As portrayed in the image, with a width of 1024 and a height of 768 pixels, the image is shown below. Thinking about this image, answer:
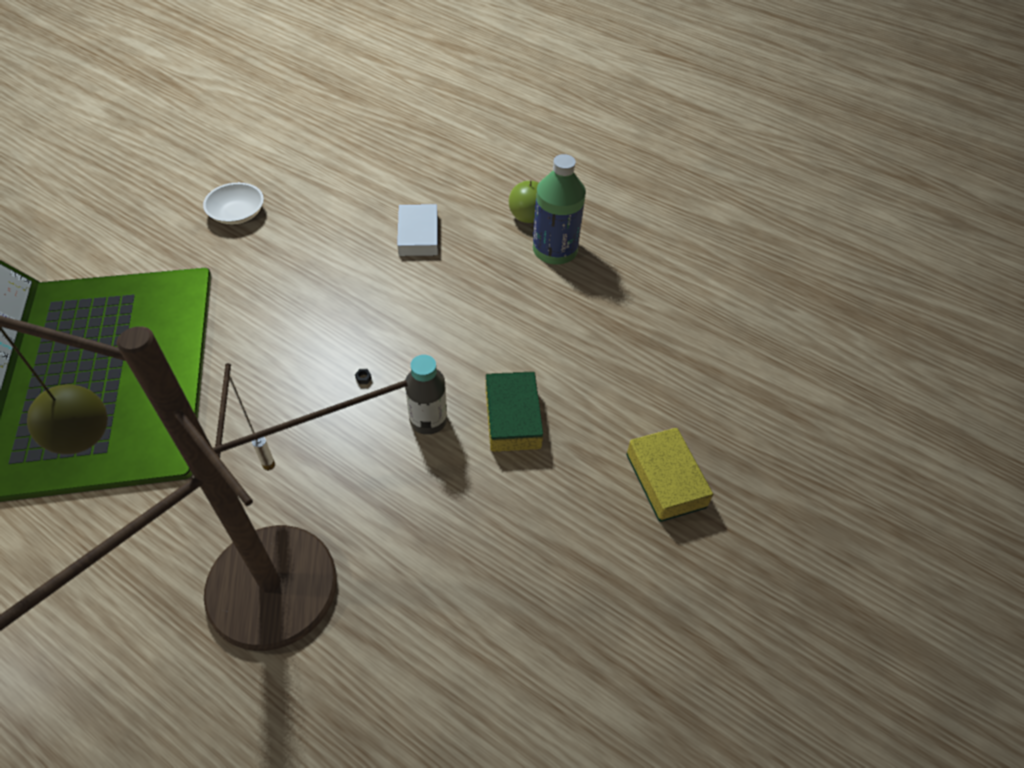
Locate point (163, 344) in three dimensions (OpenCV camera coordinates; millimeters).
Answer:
(-467, -53, 1028)

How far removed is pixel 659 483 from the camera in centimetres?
90.0

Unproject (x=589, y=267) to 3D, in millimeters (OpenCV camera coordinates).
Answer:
(117, -176, 1161)

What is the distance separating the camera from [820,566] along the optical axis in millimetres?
880

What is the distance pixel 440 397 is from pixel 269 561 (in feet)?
0.881

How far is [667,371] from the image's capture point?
3.428 feet

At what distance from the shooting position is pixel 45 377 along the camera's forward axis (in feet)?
3.243

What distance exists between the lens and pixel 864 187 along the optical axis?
1299 mm

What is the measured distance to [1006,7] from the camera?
1696 millimetres

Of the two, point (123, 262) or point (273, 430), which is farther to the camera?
point (123, 262)

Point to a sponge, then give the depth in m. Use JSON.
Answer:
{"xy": [513, 411], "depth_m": 0.955}

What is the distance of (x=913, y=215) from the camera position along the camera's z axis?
125.9 cm

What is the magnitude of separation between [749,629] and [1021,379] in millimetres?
568

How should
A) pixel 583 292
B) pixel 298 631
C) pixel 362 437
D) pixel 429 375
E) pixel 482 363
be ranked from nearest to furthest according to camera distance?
1. pixel 298 631
2. pixel 429 375
3. pixel 362 437
4. pixel 482 363
5. pixel 583 292

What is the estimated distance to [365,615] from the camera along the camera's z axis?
828 millimetres

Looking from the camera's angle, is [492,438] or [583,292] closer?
[492,438]

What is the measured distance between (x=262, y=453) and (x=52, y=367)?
387 mm

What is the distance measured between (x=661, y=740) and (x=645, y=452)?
31.7 cm

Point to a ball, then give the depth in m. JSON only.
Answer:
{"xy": [67, 419], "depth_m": 0.597}
